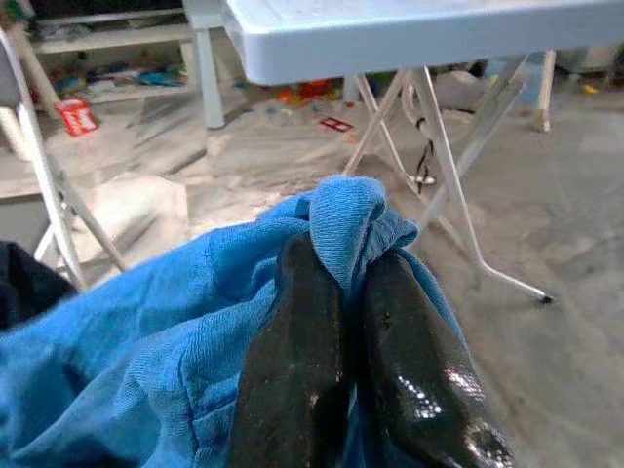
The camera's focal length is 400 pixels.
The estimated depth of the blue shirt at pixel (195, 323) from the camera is ten centimetres.
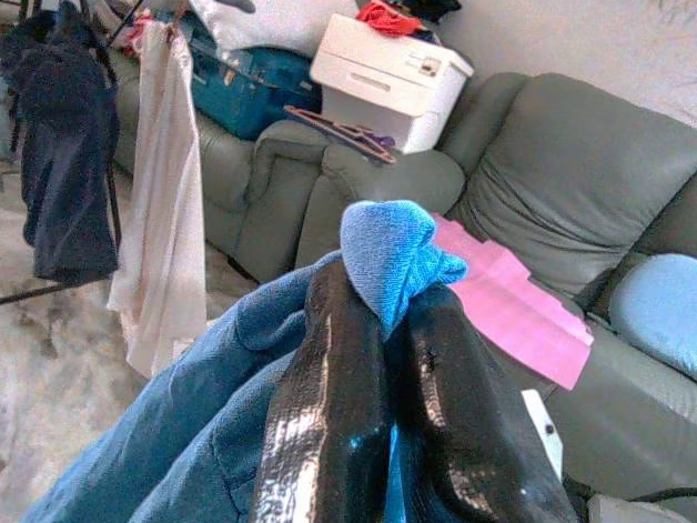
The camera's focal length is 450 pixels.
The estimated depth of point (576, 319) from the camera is one hundred eleven centimetres.
